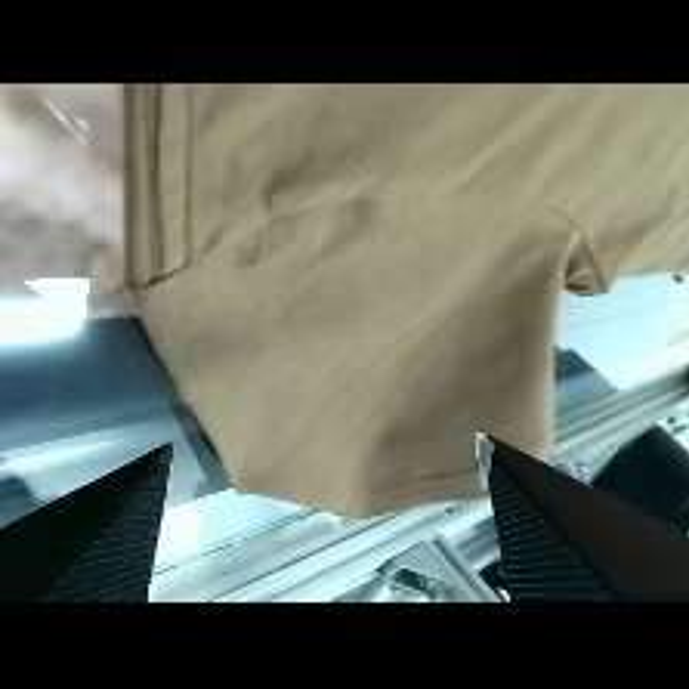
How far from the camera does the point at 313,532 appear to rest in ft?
1.176

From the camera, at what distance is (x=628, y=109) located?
10.40 inches

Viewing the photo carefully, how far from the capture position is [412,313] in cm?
26.6

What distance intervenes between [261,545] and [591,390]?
0.304 metres

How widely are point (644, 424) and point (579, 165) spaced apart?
1.575ft

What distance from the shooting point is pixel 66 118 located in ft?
0.450

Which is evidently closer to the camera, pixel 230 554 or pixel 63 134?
pixel 63 134

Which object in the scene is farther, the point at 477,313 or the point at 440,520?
the point at 440,520

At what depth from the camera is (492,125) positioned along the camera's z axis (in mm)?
212

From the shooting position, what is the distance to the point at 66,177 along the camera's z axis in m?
0.145

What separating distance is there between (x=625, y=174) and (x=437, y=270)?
0.322 ft

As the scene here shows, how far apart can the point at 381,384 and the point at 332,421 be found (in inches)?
0.95

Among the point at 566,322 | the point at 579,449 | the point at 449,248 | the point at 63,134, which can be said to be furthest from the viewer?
the point at 579,449

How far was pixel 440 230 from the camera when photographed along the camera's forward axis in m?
0.240

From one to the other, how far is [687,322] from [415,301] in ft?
1.318

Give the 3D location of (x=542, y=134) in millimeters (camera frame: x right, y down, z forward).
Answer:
(63, -67, 238)

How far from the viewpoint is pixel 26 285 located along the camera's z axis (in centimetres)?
15.7

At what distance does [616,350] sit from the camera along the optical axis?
510 mm

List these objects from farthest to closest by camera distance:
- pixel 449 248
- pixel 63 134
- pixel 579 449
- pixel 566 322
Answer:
pixel 579 449, pixel 566 322, pixel 449 248, pixel 63 134

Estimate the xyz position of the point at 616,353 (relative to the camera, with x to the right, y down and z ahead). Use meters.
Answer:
(0.187, 0.006, 0.516)

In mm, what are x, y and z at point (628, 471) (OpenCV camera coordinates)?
(257, 115, 678)

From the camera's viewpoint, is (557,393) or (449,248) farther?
(557,393)

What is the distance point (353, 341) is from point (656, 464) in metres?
0.511
